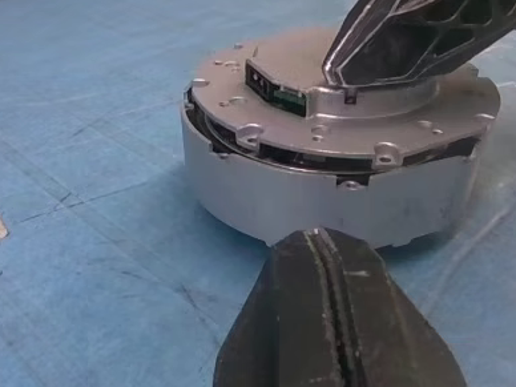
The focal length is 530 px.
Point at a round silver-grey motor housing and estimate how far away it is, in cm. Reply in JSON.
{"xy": [289, 152], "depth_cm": 13.1}
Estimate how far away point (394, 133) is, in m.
0.135
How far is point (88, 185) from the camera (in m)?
0.186
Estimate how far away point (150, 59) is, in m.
0.286
